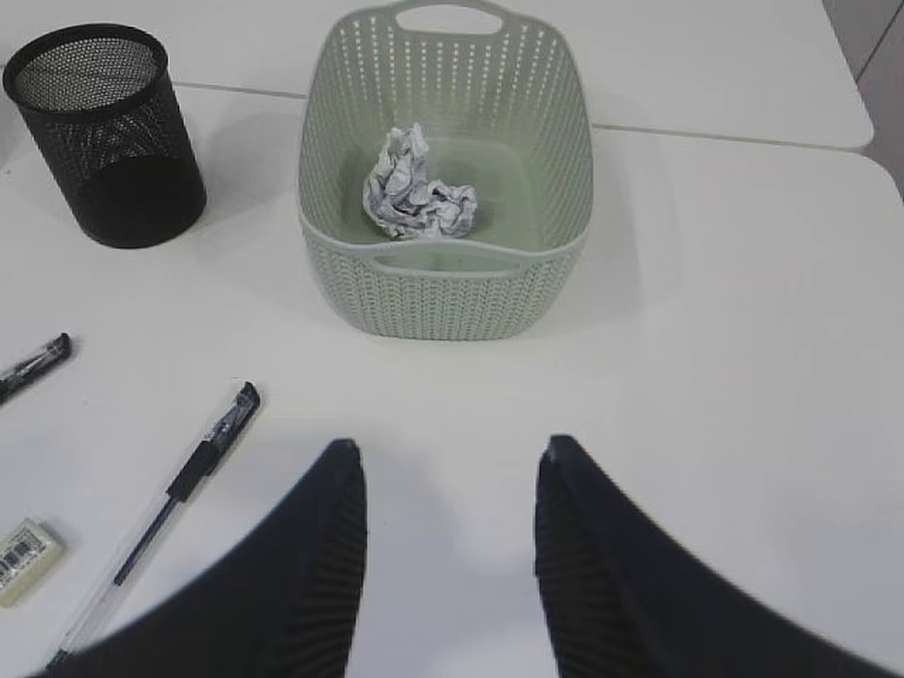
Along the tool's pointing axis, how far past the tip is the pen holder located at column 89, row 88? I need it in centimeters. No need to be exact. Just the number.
34
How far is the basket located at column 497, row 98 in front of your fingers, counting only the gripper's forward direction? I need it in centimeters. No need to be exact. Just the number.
40
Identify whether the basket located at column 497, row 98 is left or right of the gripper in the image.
right
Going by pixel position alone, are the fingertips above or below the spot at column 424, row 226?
below
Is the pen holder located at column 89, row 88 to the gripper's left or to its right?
left
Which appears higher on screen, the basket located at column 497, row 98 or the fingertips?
the basket located at column 497, row 98
